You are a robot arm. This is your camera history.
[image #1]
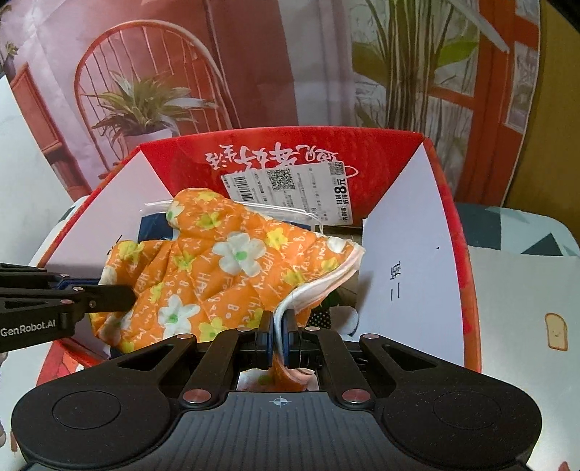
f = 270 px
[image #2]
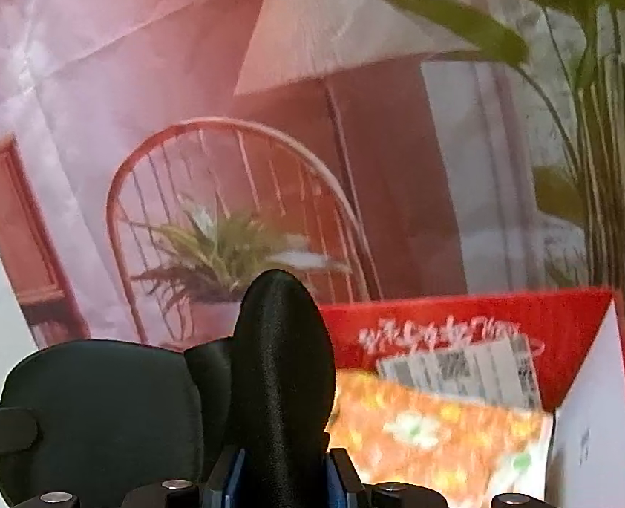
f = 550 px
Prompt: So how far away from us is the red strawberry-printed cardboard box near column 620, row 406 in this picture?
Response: 263 mm.

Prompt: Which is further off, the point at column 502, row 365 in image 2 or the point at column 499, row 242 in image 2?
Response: The point at column 499, row 242 in image 2.

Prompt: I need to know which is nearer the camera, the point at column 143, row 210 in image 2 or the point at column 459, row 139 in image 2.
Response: The point at column 459, row 139 in image 2.

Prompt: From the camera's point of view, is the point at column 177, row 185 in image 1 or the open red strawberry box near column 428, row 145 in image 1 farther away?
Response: The point at column 177, row 185 in image 1.

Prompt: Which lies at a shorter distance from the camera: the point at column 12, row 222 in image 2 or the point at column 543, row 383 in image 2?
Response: The point at column 543, row 383 in image 2.

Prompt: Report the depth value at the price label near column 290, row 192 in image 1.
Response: 276 mm.

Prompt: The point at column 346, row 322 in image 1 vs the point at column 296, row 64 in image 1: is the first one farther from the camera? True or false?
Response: False.

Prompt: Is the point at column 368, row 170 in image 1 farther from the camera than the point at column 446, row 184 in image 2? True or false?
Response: False.

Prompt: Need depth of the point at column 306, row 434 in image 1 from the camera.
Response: 44 mm.

